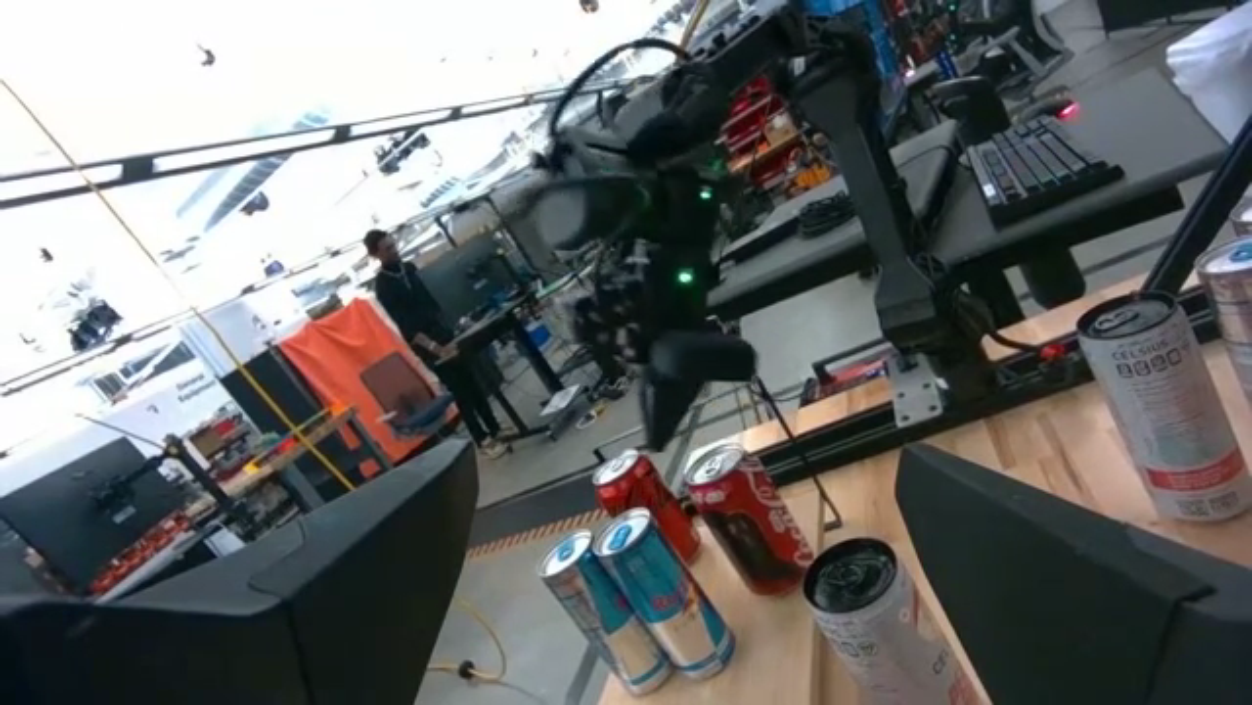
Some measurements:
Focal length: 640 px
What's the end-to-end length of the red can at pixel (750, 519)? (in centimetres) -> The object referred to as the red can at pixel (750, 519) is roughly 12.8 cm long.
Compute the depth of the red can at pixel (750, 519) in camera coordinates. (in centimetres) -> In camera coordinates, the red can at pixel (750, 519) has a depth of 50.3 cm.
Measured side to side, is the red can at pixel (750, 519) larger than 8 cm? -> No.
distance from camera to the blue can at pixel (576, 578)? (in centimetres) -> The camera is separated from the blue can at pixel (576, 578) by 49.0 cm.
